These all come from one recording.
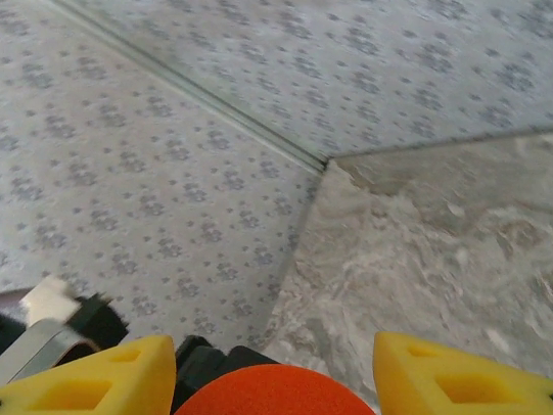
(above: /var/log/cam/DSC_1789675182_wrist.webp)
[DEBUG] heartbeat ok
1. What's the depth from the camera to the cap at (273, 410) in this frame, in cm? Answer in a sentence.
The camera is 8.9 centimetres from the cap at (273, 410).
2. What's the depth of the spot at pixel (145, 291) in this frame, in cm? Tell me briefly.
Somewhere near 73.8 centimetres.
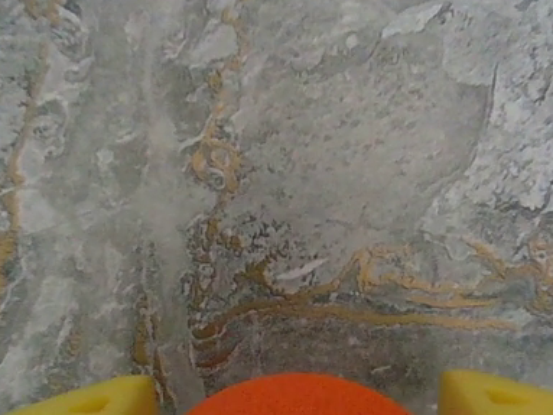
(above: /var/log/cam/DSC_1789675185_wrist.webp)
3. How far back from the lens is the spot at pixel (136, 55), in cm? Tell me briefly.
Depth: 11.6 centimetres.
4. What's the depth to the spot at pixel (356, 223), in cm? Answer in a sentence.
The depth is 11.7 centimetres.
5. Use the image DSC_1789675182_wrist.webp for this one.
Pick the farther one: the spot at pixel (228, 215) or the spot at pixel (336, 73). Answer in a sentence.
That would be the spot at pixel (228, 215).
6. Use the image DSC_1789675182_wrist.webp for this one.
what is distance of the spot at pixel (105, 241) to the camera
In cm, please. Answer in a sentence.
It's 70.2 centimetres away.
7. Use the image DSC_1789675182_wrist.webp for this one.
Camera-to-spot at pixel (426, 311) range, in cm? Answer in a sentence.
It's about 51.8 centimetres away.
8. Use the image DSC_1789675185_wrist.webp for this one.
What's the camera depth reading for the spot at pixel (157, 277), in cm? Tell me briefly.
Roughly 11.5 centimetres from the viewpoint.
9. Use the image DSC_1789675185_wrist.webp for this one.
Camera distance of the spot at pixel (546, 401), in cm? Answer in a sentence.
Its depth is about 7.8 centimetres.
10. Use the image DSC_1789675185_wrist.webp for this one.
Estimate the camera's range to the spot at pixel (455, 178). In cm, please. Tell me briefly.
Approximately 11.8 centimetres.
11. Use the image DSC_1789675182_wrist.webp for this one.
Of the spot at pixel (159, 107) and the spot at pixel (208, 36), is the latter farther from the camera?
no
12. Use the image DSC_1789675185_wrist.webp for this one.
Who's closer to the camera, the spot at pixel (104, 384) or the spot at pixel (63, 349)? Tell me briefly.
Closer: the spot at pixel (104, 384)
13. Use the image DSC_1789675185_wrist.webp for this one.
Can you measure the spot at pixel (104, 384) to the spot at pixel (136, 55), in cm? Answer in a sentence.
It comes to 6.5 centimetres.
